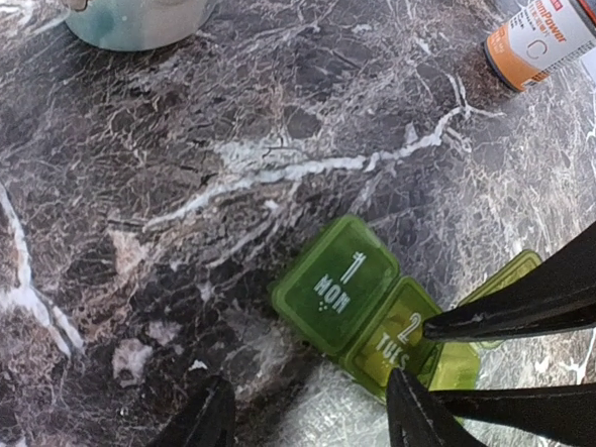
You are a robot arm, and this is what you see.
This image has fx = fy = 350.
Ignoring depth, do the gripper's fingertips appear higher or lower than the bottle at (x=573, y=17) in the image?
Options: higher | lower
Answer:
lower
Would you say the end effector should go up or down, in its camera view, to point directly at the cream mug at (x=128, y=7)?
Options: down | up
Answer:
up
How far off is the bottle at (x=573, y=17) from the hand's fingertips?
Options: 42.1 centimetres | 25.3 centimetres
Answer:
25.3 centimetres
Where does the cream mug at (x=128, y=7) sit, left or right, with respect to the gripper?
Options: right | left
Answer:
left
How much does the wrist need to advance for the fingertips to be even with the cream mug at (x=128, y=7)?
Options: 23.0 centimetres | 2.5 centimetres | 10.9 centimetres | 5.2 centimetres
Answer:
5.2 centimetres
